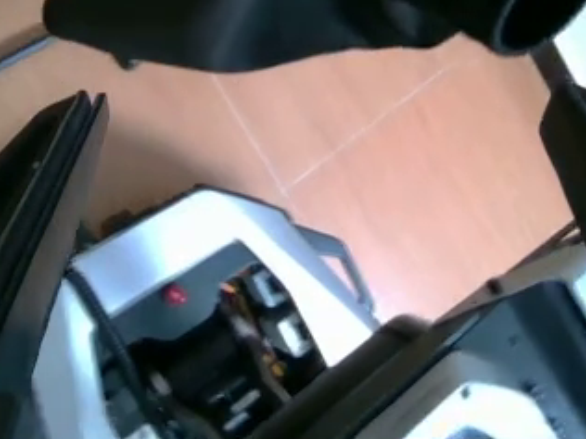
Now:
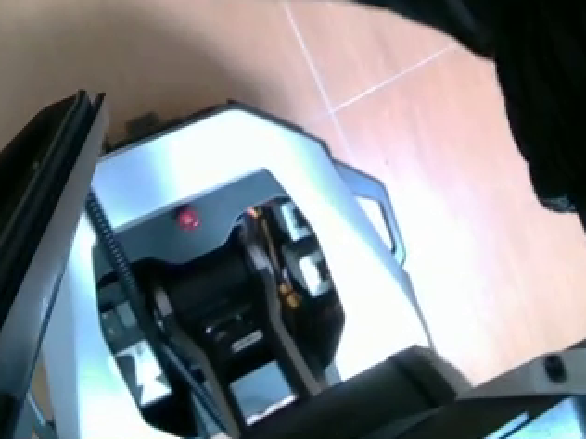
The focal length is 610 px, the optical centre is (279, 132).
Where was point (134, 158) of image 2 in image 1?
[119, 246]
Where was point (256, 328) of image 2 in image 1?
[252, 388]
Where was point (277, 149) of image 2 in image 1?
[244, 220]
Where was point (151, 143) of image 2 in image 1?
[131, 231]
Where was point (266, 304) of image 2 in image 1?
[256, 368]
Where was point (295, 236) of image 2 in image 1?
[271, 303]
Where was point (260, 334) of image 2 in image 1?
[257, 393]
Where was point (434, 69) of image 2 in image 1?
[365, 143]
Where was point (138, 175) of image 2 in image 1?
[124, 260]
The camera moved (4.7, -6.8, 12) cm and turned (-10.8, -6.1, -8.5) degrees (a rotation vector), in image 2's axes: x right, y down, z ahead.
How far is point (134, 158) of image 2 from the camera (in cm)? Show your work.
Match in image 1: (119, 246)
Lens distortion: small
Corrected for the turn = (119, 246) rotated by (10.8, 6.1, 8.5) degrees = (182, 110)
Shift in x = 182 - 134 = 48 px
Pixels from centre = 182 - 279 = -97 px
Depth = (focal length × move right - pixels from centre × move ahead) / shift = (610 × 4.7 - (-97) × 12) / 48 = (2867 - (-1164)) / 48 = 4031 / 48 = 84.0 cm
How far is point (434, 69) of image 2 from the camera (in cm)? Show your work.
Match in image 1: (365, 143)
Lens distortion: small
Corrected for the turn = (365, 143) rotated by (10.8, 6.1, 8.5) degrees = (440, 44)
Shift in y = 44 - 69 = -25 px
Pixels from centre = 44 - 132 = -88 px
Depth = (focal length × move down - pixels from centre × move ahead) / shift = (610 × (-6.8) - (-88) × 12) / (-25) = (-4148 - (-1056)) / (-25) = -3092 / (-25) = 123.7 cm
